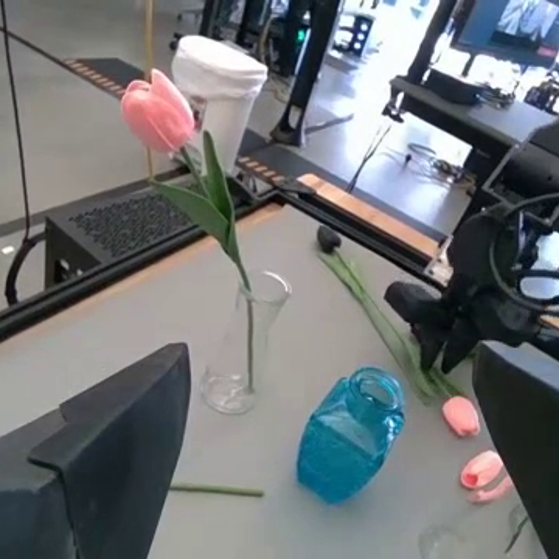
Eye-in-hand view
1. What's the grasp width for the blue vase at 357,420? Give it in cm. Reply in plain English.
The span of the blue vase at 357,420 from edge to edge is 6.3cm.
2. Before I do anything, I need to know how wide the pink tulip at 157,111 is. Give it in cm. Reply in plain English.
Width-wise, the pink tulip at 157,111 comes in at 3.4cm.
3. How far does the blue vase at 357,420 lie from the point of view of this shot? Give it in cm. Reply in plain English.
Relative to the camera, the blue vase at 357,420 sits at a depth of 39.1cm.
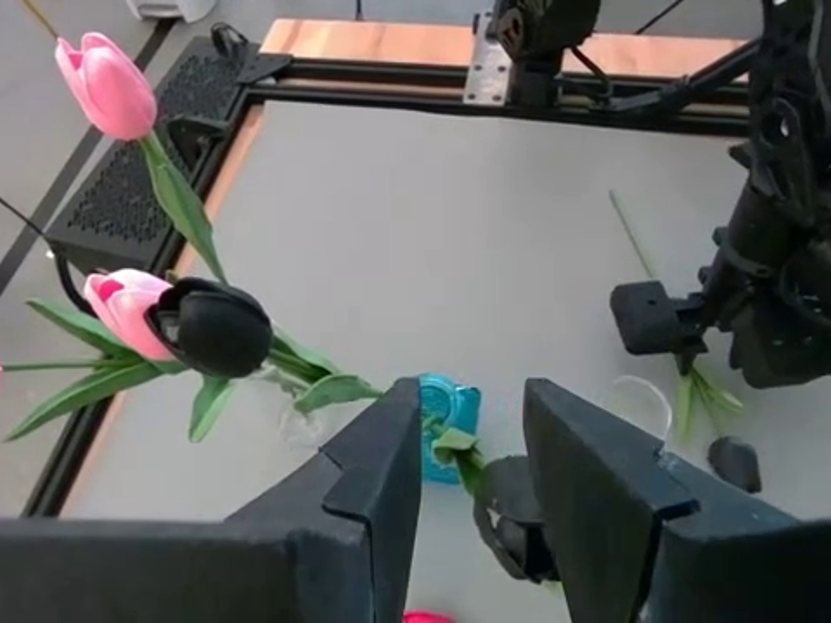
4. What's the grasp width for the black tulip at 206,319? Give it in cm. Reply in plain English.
The span of the black tulip at 206,319 from edge to edge is 4.1cm.
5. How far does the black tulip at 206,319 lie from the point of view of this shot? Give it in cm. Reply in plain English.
Relative to the camera, the black tulip at 206,319 sits at a depth of 18.5cm.
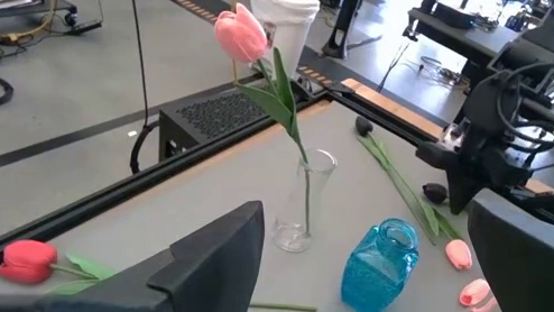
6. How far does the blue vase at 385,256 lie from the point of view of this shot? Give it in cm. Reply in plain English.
Relative to the camera, the blue vase at 385,256 sits at a depth of 39.2cm.
